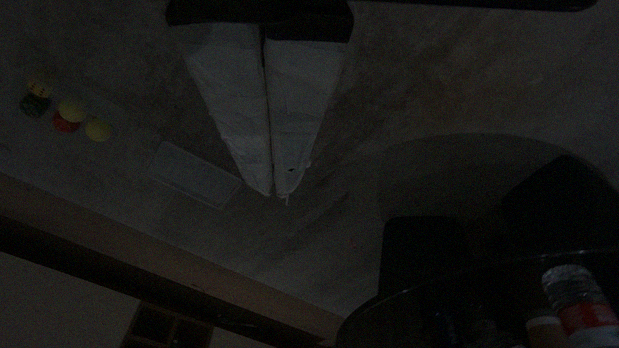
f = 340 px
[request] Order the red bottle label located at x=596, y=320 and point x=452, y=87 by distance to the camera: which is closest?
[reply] the red bottle label located at x=596, y=320
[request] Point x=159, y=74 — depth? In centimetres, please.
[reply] 83.6 centimetres
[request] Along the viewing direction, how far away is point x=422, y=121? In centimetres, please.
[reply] 86.7 centimetres
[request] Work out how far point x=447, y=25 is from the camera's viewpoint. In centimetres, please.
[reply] 69.9 centimetres
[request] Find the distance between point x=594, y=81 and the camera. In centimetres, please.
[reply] 75.9 centimetres
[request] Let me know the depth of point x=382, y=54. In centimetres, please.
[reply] 75.2 centimetres
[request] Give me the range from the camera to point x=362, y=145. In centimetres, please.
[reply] 94.0 centimetres
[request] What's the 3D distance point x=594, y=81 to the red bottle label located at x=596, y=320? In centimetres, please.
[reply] 56.9 centimetres
